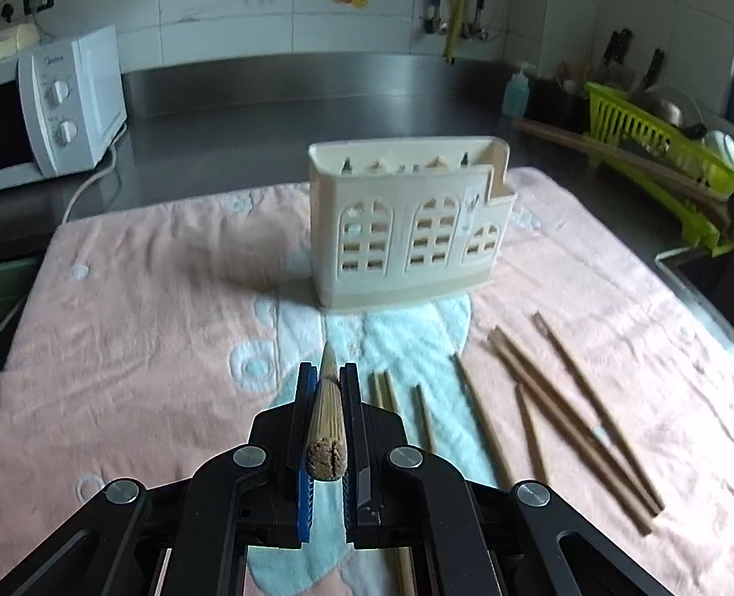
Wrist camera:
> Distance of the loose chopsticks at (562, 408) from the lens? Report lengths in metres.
The depth is 0.322 metres.
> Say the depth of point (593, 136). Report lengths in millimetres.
Looks like 783 millimetres.
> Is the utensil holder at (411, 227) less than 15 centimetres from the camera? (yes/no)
No.
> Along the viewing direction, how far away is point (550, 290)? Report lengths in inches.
17.3 inches or so.
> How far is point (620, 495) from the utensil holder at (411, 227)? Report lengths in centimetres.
28.9 centimetres
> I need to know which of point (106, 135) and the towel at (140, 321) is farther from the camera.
Point (106, 135), by depth.
